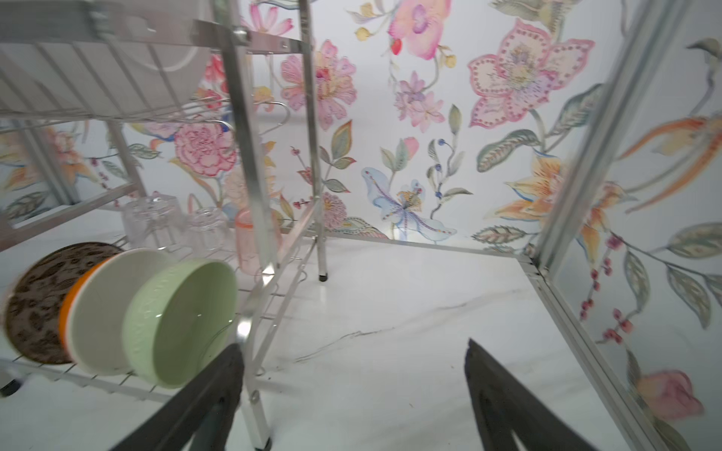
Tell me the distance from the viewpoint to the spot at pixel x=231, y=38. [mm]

Around 150 millimetres

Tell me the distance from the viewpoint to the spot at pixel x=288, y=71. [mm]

Around 485 millimetres

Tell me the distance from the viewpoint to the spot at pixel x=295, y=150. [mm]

Around 554 millimetres

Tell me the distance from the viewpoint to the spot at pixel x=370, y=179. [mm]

Around 555 millimetres

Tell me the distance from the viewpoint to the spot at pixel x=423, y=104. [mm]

Around 466 millimetres

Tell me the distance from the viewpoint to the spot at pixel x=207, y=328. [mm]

Around 292 millimetres

